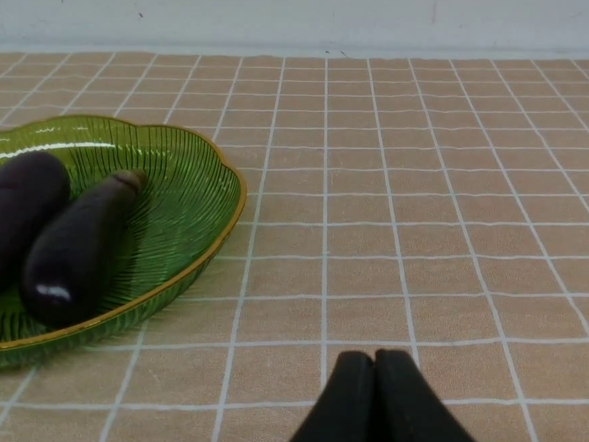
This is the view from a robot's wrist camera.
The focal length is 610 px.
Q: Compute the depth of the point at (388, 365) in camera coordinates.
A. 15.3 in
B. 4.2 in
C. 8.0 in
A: B. 4.2 in
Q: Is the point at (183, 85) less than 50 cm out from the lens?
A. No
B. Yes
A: A. No
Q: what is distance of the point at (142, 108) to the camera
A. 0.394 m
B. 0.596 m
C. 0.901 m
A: B. 0.596 m
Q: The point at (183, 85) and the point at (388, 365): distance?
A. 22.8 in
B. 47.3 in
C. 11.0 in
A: A. 22.8 in
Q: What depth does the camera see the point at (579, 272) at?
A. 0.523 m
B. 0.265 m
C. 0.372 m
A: C. 0.372 m
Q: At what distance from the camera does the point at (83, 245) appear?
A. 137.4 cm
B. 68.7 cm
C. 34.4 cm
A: C. 34.4 cm
